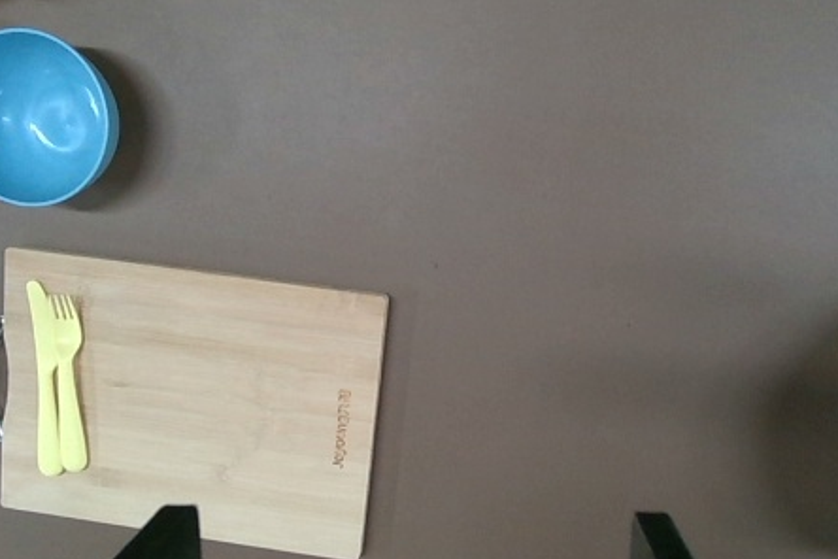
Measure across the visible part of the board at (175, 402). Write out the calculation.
True size: about 32.6 cm
Edge pixels: (9, 381), (376, 429)
Size in the image = sqrt((376 - 9)^2 + (429 - 381)^2) = 370 px
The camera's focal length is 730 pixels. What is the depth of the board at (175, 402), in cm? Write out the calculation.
Distance from the camera = focal length * true size / size in the image = 730 * 32.6 / 370 = 64.3 cm
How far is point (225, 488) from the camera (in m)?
0.64
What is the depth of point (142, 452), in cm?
63.8
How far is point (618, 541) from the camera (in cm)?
63.9
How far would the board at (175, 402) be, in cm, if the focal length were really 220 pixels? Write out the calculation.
Distance from the camera = focal length * true size / size in the image = 220 * 32.6 / 370 = 19.4 cm
